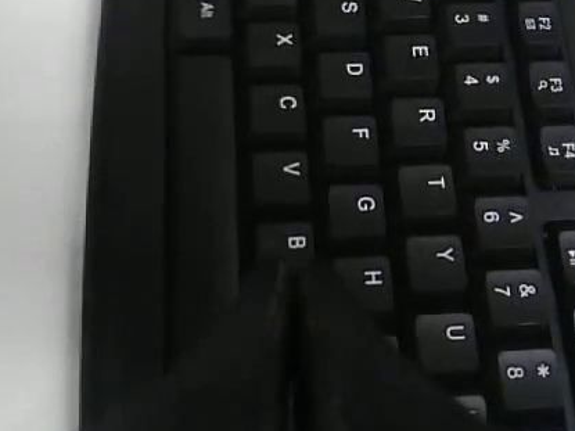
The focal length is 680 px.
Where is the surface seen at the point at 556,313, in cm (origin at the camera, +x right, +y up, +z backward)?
(6.7, -2.4, -17.6)

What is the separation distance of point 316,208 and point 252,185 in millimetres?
18

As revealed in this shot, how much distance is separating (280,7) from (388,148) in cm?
5.0

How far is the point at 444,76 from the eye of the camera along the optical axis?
0.189 meters

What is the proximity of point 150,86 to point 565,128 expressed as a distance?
113 millimetres

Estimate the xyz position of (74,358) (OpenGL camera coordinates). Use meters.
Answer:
(-0.054, -0.036, -0.179)

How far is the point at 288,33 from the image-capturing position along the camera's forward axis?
0.186m

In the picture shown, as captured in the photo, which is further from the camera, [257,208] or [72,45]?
[72,45]

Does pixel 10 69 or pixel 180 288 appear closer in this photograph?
pixel 180 288

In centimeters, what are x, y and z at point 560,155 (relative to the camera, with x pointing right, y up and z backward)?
(7.3, 1.6, -18.3)

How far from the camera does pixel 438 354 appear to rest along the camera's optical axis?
16.9 cm

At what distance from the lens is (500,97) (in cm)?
18.6

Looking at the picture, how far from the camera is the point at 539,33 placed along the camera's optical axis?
0.191 metres

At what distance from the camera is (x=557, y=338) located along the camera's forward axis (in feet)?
0.572

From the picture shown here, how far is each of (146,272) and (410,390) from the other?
0.107m

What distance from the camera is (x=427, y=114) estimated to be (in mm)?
183

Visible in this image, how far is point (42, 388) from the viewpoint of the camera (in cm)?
17.7

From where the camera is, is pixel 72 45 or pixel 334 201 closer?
pixel 334 201

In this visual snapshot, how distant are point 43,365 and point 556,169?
142 millimetres

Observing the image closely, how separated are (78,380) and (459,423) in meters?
0.131

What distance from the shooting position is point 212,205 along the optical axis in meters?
0.174
